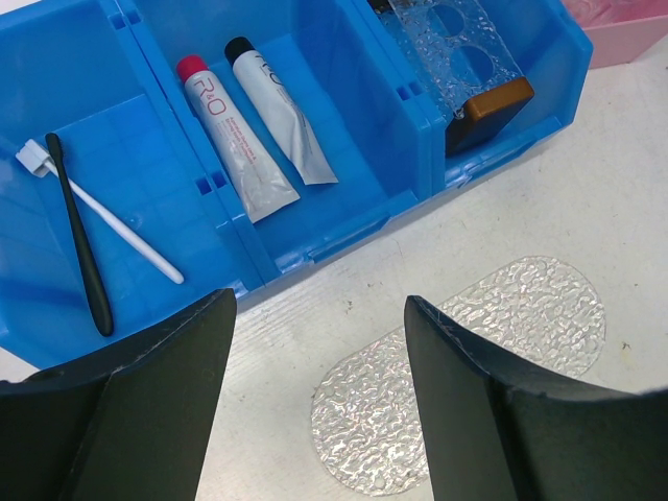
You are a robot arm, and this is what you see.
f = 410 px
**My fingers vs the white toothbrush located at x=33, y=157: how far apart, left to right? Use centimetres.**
24.9 cm left.

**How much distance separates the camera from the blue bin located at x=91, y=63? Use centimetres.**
32.0 cm.

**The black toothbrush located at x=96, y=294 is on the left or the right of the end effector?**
Left.

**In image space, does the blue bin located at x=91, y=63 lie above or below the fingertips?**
Above.

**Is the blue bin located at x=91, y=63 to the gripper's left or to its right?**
Left.

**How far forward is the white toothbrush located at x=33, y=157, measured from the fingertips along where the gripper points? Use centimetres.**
19.6 cm.

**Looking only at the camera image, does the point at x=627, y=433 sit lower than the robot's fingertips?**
Yes.

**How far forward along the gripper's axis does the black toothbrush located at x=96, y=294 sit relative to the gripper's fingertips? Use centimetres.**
10.0 cm.

